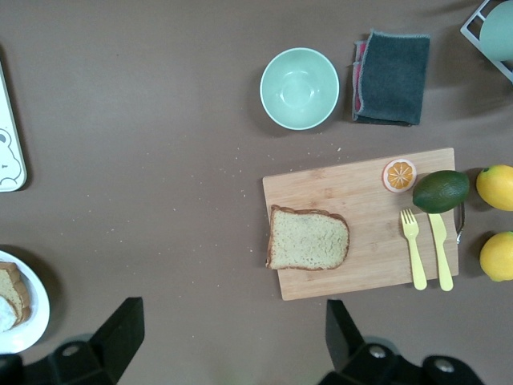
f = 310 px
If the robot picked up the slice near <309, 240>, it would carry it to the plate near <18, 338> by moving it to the left in the frame.
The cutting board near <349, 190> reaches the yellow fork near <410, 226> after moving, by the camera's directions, 10.7 cm right, 6.3 cm down and 0.1 cm back.
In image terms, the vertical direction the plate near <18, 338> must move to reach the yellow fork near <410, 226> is up.
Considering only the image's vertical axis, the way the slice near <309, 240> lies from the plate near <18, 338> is up.
